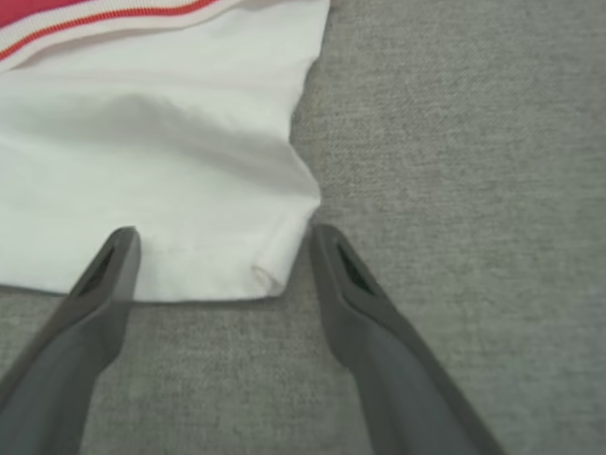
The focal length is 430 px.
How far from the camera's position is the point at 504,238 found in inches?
4.20

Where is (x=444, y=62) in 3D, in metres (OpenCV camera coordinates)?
(0.039, -0.046, 0.129)

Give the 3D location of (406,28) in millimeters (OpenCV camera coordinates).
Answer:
(31, -60, 136)

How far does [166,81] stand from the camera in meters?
0.11

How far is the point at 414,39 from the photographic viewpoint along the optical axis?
13.4 centimetres

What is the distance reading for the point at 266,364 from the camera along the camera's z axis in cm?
9.3

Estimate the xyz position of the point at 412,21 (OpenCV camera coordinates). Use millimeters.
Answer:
(32, -62, 137)

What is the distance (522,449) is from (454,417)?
0.03 metres

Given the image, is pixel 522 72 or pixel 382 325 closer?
pixel 382 325

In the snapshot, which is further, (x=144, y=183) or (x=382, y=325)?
(x=144, y=183)

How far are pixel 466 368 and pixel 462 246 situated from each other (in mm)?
26

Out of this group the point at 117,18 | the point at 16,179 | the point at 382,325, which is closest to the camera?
the point at 382,325

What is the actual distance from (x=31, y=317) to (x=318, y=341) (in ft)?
0.22

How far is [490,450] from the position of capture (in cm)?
6.5

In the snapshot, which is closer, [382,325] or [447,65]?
[382,325]

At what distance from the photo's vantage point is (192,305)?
0.10m

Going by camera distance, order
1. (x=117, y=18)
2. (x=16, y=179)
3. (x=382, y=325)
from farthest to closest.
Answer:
1. (x=117, y=18)
2. (x=16, y=179)
3. (x=382, y=325)

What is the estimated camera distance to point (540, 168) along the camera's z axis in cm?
11.5

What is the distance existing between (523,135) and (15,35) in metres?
0.15

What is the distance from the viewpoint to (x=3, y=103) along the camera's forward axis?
4.15 inches

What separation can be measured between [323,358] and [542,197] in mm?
63

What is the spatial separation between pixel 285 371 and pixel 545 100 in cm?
9.6

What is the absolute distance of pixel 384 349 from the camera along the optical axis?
0.257 ft
